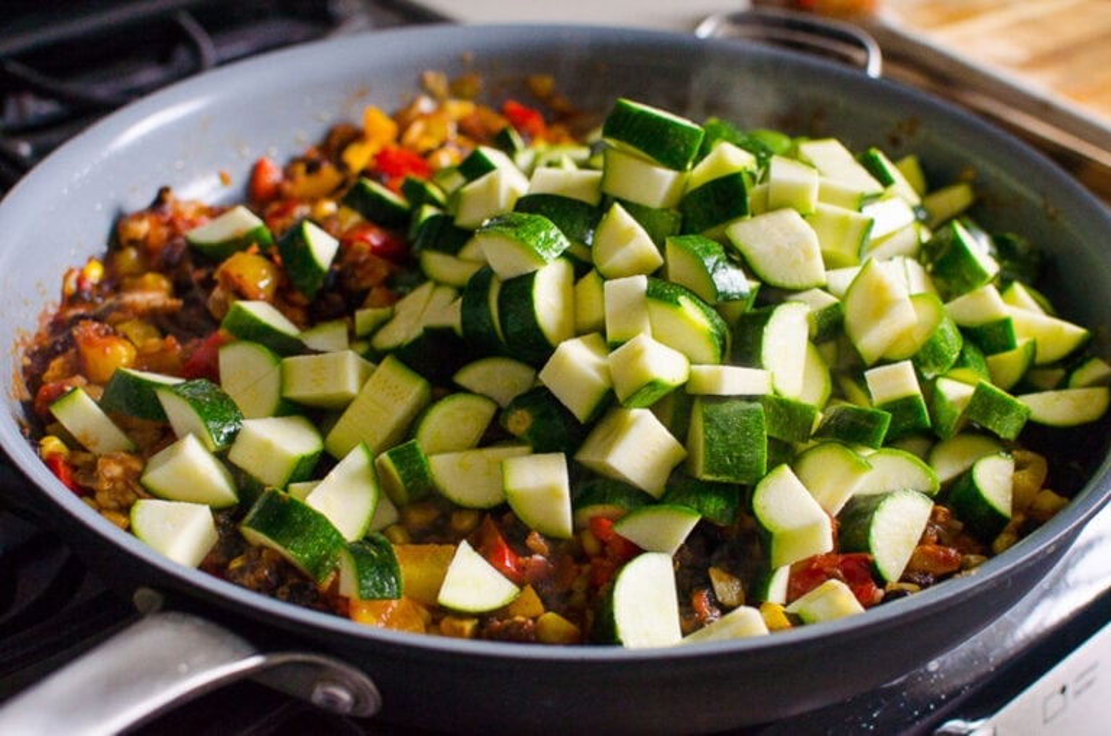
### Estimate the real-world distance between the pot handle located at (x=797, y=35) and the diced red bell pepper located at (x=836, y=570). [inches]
10.8

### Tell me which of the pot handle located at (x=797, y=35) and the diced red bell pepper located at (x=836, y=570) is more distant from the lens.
pot handle

